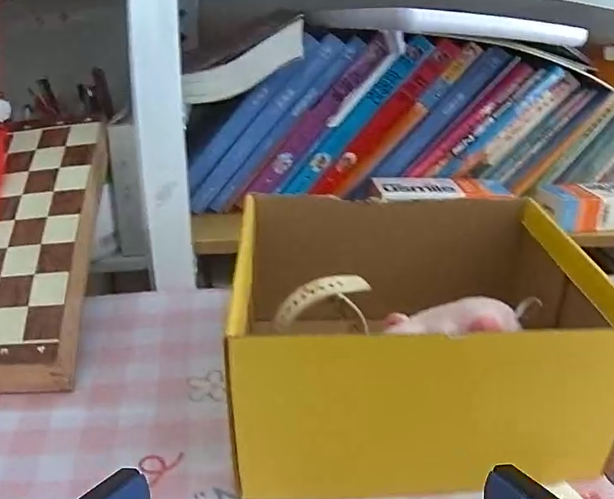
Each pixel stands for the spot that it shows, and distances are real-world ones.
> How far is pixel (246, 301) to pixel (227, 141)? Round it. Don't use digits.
Twelve inches
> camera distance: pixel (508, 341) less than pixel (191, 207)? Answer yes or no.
Yes
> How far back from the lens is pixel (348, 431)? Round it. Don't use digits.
Thirteen inches
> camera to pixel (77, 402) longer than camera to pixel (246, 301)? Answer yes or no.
Yes
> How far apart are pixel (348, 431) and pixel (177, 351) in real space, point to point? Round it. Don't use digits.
Eight inches
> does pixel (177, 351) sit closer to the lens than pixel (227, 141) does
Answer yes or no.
Yes
